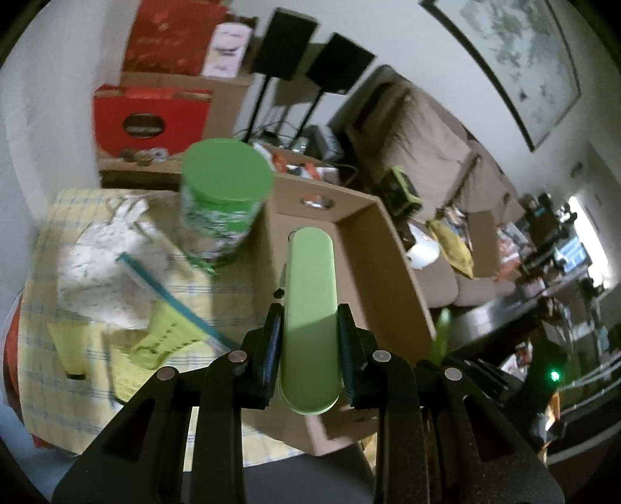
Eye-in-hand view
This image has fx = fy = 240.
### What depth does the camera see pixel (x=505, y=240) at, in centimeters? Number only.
123.8

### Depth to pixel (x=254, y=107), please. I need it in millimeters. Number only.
740

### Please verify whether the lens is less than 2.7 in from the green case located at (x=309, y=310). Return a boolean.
false

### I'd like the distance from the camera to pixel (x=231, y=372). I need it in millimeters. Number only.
68

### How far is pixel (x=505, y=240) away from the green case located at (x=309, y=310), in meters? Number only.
1.770

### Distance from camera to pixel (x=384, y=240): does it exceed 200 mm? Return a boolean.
true

